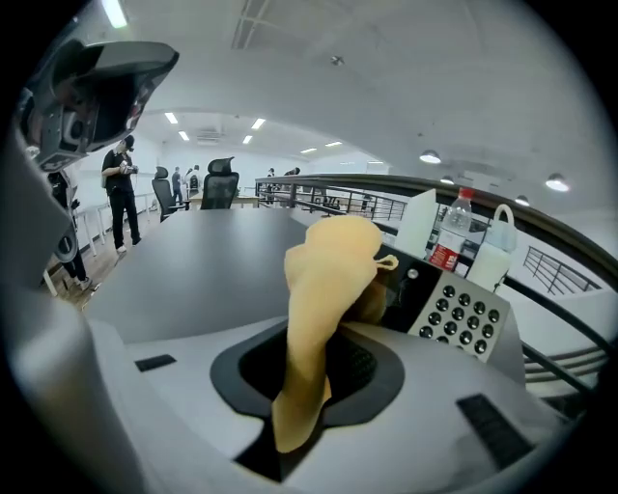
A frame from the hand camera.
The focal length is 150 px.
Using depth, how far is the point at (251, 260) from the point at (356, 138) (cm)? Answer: around 403.4 centimeters
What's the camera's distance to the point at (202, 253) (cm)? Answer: around 30.8 centimeters
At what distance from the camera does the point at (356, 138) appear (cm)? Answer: around 306.5 centimeters
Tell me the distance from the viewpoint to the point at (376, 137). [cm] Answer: around 318.0 centimeters
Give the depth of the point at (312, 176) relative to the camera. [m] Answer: around 1.013 meters
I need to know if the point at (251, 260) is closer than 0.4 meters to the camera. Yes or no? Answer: yes
